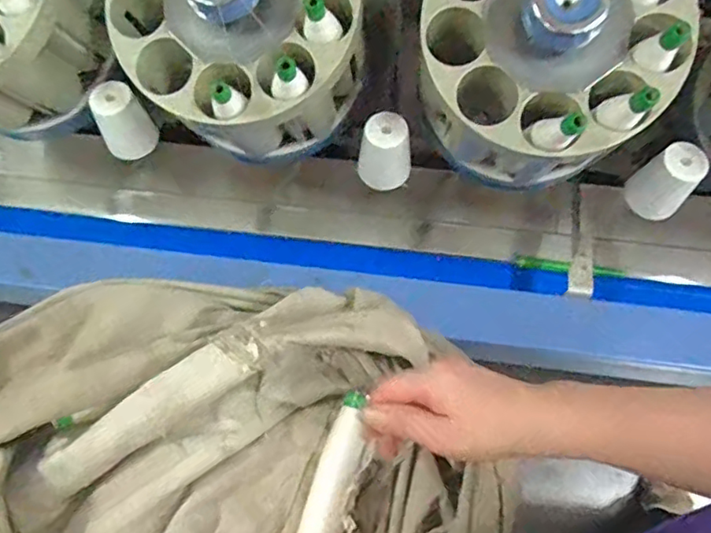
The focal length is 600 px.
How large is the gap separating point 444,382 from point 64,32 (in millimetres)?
540

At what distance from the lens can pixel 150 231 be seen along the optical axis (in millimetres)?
1218

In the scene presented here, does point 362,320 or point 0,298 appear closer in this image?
point 362,320

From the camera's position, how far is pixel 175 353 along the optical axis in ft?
1.697

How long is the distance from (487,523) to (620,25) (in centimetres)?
44.6

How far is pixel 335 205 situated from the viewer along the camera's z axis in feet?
3.954

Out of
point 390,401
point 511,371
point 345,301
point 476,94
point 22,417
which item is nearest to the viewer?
point 390,401

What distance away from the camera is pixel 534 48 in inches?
21.06

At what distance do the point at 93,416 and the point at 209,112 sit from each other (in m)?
0.293

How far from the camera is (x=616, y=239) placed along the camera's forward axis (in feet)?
3.882

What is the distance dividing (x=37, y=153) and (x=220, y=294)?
2.623 ft

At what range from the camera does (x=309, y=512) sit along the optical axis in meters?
0.508

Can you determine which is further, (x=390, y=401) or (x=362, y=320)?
(x=362, y=320)

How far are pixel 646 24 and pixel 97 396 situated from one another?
584 mm

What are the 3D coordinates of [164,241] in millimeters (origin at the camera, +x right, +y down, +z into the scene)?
(-382, -50, 1194)

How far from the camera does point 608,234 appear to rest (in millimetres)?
1183

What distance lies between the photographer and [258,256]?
1.177 metres

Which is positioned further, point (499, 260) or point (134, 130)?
point (499, 260)

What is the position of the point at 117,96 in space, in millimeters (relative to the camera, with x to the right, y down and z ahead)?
(-260, -186, 654)

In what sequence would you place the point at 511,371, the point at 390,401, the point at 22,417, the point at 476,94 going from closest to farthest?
the point at 390,401 → the point at 22,417 → the point at 476,94 → the point at 511,371

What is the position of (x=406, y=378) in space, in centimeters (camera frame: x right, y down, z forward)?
(3.5, 7.6, 40.5)

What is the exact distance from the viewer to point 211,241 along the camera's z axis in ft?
3.961
